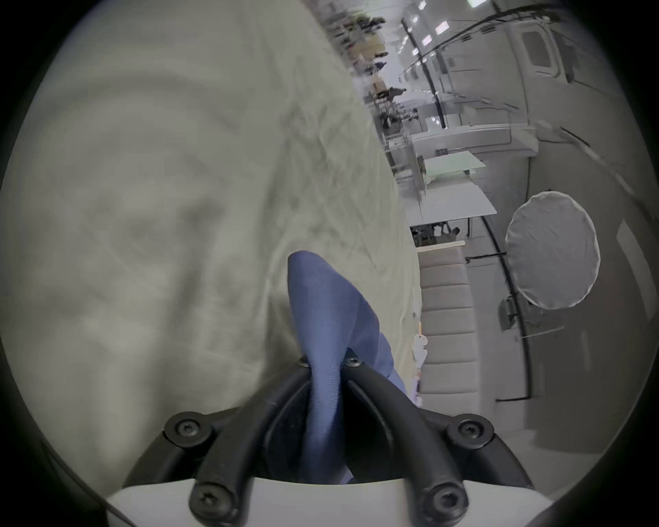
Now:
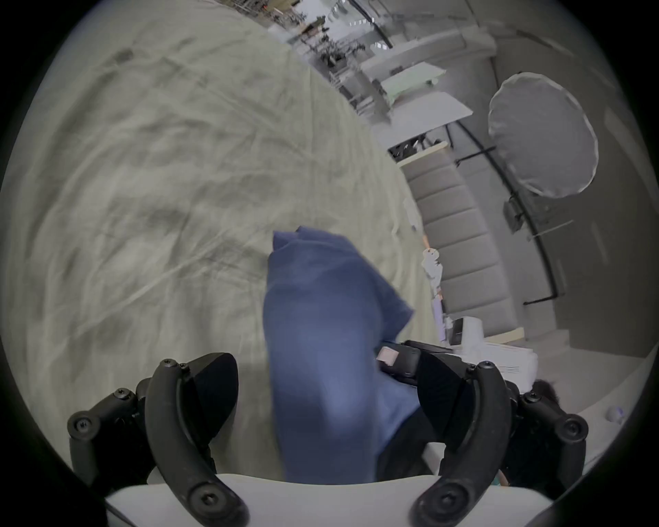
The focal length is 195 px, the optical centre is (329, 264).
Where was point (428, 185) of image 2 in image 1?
[436, 277]
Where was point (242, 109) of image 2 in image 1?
[334, 218]
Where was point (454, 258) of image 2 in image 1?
[439, 348]
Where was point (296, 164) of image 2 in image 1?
[353, 268]
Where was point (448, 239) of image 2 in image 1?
[438, 330]
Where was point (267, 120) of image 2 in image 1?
[345, 228]
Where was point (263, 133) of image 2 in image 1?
[342, 243]
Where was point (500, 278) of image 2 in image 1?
[475, 373]
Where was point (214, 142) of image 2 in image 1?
[320, 252]
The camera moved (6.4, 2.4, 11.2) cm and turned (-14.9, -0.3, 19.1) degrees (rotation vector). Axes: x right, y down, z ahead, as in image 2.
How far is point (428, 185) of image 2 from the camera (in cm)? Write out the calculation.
Same point in image 1: (436, 277)
Lens distortion: too large to triangulate
Estimated depth ≈ 98.9 cm
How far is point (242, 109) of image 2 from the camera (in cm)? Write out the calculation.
Same point in image 1: (334, 218)
Lens distortion: too large to triangulate
Estimated depth ≈ 14.5 cm
